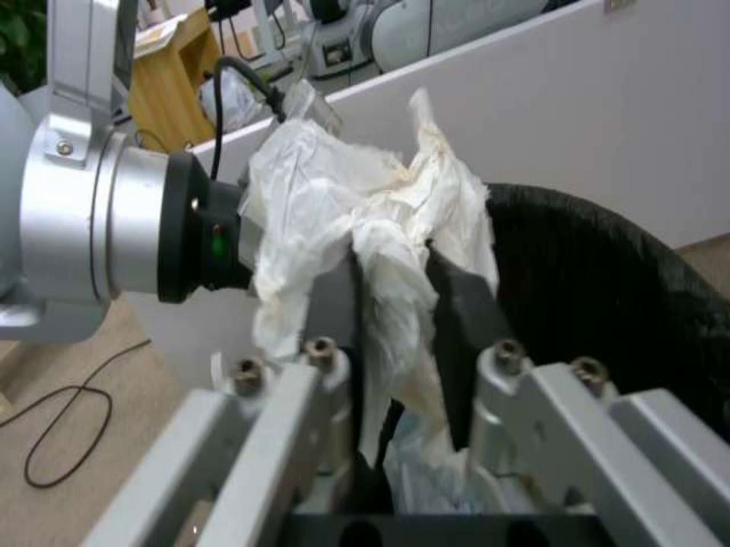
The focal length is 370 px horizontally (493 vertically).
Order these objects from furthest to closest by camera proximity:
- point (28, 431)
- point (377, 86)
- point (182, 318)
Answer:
1. point (28, 431)
2. point (182, 318)
3. point (377, 86)

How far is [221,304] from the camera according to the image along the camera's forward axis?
2.354 feet

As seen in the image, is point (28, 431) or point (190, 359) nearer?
point (190, 359)

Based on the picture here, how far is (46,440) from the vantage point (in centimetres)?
89.5

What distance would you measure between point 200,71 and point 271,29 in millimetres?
675

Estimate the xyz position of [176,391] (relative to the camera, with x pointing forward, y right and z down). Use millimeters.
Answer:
(890, -456, 212)

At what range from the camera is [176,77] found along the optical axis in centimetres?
192.3

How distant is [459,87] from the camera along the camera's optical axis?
57.5 cm

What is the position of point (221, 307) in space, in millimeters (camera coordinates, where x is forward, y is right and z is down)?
(719, -281, 48)

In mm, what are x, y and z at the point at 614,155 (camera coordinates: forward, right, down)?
(640, 428, -155)

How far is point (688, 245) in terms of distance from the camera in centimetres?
72.7

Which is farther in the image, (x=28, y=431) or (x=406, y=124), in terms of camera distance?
(x=28, y=431)

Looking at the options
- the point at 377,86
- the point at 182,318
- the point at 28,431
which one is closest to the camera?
the point at 377,86

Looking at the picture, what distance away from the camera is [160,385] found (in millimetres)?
921

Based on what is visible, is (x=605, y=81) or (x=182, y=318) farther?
(x=182, y=318)

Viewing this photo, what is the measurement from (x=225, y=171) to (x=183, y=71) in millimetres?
1713

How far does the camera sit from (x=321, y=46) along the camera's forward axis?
2.162 metres

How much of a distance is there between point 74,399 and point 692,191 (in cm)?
143.2

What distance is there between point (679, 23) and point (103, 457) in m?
1.228

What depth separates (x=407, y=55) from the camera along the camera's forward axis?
3.336 feet

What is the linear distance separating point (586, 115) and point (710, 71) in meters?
0.187

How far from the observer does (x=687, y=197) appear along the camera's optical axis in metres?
0.683

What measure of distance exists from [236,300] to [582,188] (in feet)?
2.160
